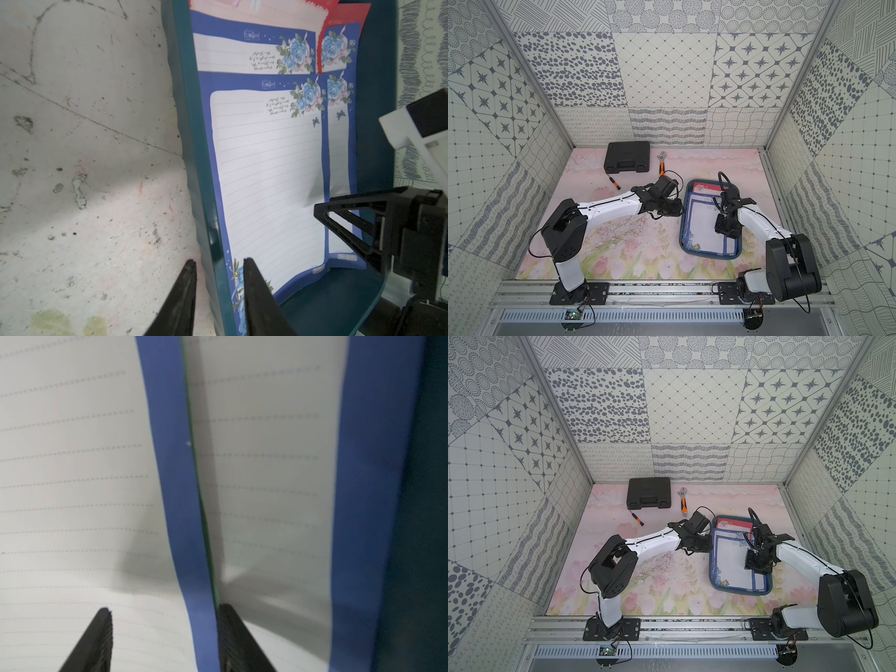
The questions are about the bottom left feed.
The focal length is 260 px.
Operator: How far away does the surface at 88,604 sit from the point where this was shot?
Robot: about 108 mm
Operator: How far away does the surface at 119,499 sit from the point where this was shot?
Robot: about 82 mm
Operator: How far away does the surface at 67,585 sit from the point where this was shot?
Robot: about 102 mm
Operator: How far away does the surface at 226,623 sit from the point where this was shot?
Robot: about 91 mm
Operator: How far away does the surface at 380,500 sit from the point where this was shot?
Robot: about 77 mm
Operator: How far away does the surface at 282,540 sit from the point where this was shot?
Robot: about 87 mm
